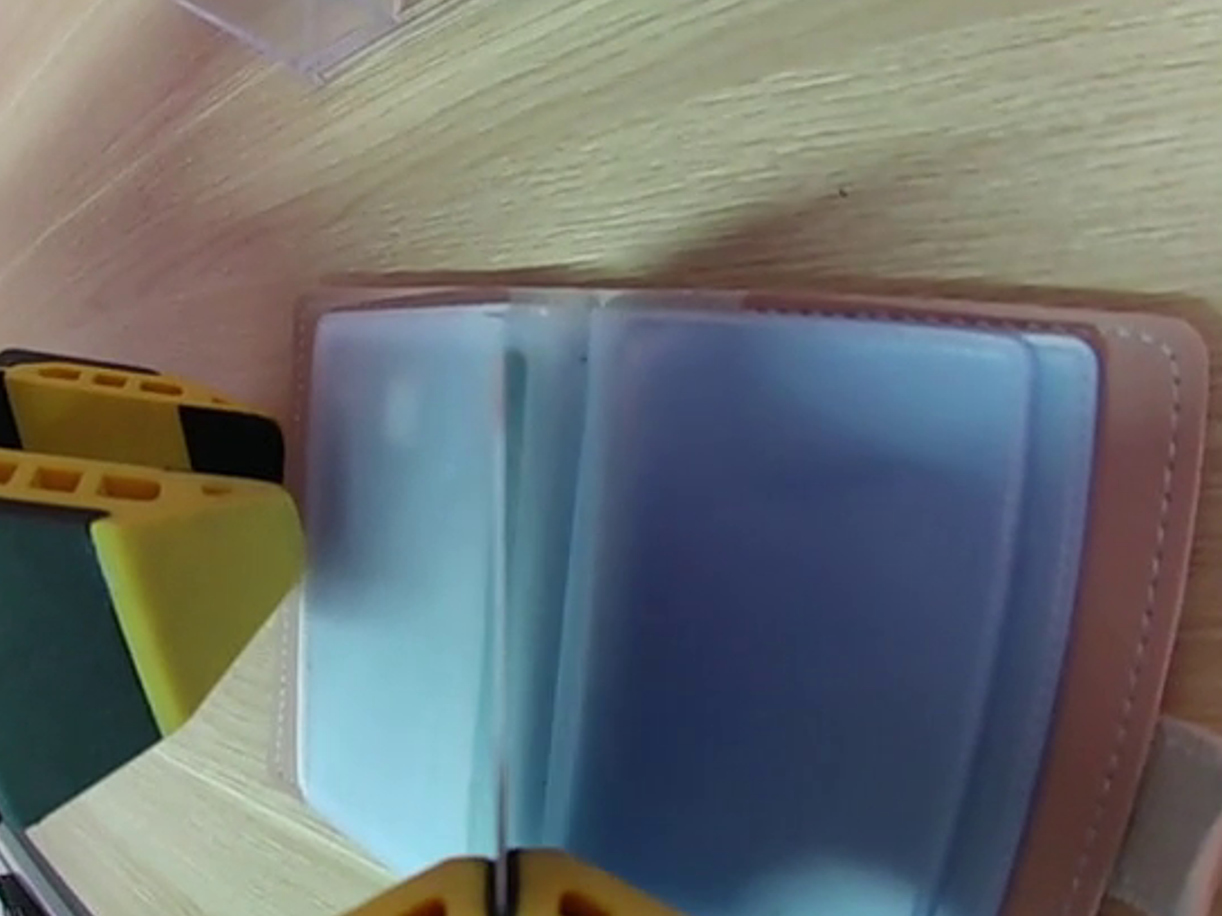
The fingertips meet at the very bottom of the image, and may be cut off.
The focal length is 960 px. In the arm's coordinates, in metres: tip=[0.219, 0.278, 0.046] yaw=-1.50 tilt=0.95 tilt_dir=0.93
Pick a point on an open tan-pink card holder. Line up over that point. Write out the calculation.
Open tan-pink card holder: at (1137, 464)
Going straight down, the gripper lands at: (694, 821)
Gap right in the picture: about 0.053 m
Gap up in the picture: about 0.043 m
Picture right, in the arm's axes = (cos(yaw), sin(yaw)) = (cos(-1.50), sin(-1.50)) = (0.071, -0.997)
Picture up, in the arm's axes = (-sin(yaw), cos(yaw)) = (0.997, 0.071)
Move = gap right * picture right + gap up * picture up = 0.053 * (0.071, -0.997) + 0.043 * (0.997, 0.071) = (0.047, -0.050) m
New position = tip + move = (0.219, 0.278) + (0.047, -0.050) = (0.266, 0.228) m
Distance to move = sqrt(0.047^2 + (-0.050)^2) = 0.069 m
Lined up before moving (within 0.02 m)? 0.069 >= 0.02, so no
